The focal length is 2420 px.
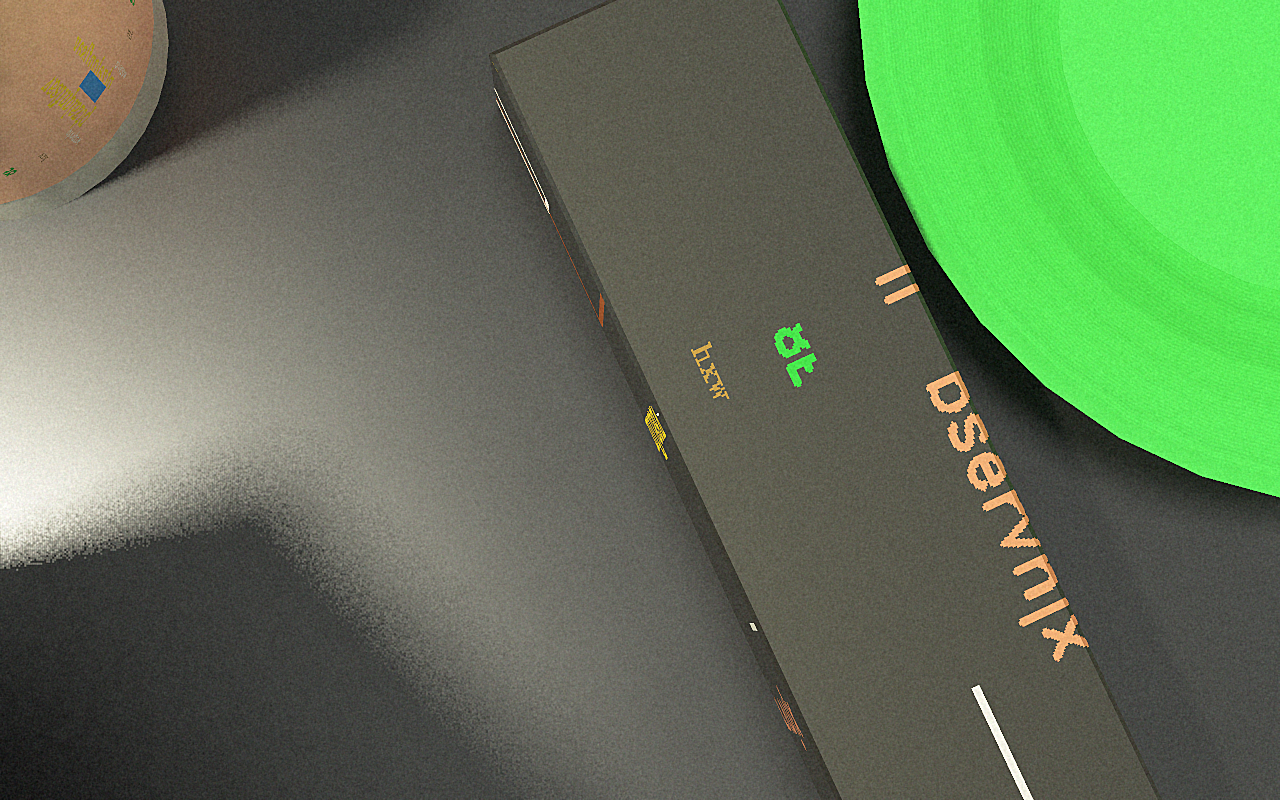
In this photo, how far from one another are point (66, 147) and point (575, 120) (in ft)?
0.27

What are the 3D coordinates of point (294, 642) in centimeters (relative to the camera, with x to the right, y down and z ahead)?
(-5.9, 4.1, 41.3)

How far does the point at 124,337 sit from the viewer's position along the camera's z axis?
0.42 meters

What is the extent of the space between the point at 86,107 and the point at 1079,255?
166mm

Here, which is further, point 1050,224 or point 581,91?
point 1050,224

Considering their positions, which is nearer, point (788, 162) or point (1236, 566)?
point (788, 162)

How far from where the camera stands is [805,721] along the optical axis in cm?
37.6

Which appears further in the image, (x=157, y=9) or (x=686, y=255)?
(x=157, y=9)

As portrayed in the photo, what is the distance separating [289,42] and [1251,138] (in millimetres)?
168

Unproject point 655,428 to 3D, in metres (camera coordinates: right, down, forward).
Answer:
(0.003, 0.005, 0.399)

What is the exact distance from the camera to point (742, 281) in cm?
38.2

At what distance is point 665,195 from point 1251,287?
108 mm

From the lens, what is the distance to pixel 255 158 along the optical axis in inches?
16.54

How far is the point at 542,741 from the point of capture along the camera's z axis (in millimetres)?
412

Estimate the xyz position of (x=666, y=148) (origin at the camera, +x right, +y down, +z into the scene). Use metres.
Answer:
(0.004, -0.040, 0.384)

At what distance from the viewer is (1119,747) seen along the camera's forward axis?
0.38m

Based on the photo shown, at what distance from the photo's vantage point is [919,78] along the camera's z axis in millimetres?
406

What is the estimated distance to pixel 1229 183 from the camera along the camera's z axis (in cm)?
42.0

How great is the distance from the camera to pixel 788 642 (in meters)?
0.38

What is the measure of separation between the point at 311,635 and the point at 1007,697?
11.9cm

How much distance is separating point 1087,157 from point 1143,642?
0.08 metres
